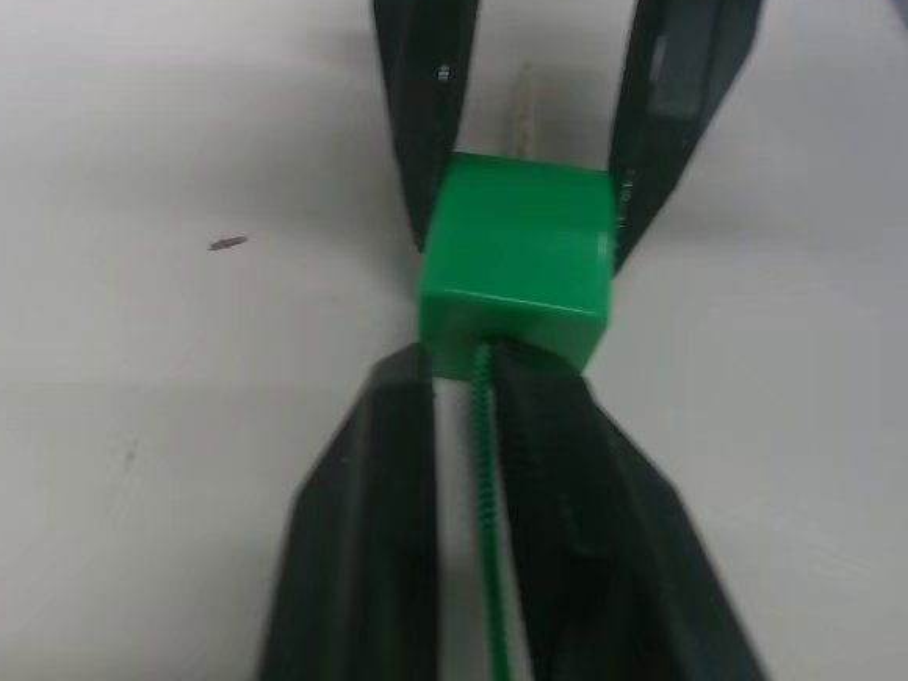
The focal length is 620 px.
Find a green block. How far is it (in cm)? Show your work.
Pixel: (520, 246)
Edges: (425, 262), (610, 282)
Span in the image = √((610 − 425)² + (282 − 262)²) = 186 px
Real span ≈ 2.8 cm
Distance = focal length × real span ÷ span in the image = 620 × 2.8 ÷ 186 = 9.3 cm
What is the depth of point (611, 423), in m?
0.074
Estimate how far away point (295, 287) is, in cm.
11.6
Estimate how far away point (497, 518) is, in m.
0.092
